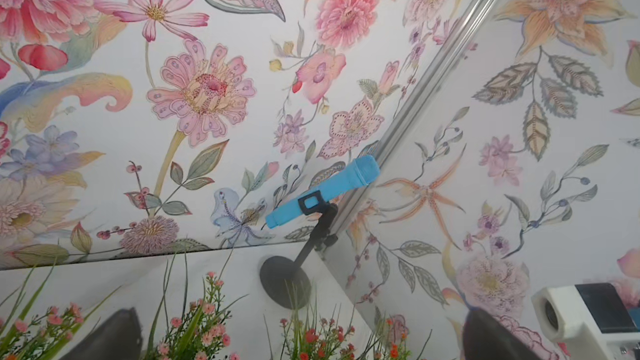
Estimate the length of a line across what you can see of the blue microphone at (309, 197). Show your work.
True size ~ 22.8 cm
Edge pixels: (266, 219), (377, 164)
Size in the image = sqrt((377 - 266)**2 + (219 - 164)**2) = 124 px
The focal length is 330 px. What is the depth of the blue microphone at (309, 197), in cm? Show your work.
Depth = focal length * true size / size in the image = 330 * 22.8 / 124 = 60.7 cm
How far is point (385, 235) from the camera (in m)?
0.788
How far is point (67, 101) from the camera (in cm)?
37.0
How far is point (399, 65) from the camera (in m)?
0.688
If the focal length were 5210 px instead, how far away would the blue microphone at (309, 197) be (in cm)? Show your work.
Depth = focal length * true size / size in the image = 5210 * 22.8 / 124 = 958.0 cm
